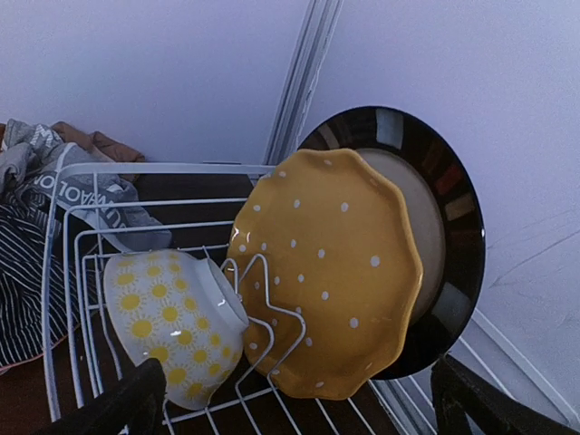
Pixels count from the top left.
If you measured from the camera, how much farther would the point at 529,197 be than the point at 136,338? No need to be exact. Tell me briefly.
Just about 6 cm.
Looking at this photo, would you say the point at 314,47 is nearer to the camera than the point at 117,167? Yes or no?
No.
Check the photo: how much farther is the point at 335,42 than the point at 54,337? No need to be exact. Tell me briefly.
21 cm behind.
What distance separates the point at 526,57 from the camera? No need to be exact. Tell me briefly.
Roughly 18 cm from the viewpoint.
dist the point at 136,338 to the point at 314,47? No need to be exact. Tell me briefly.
About 44 cm, straight-line.
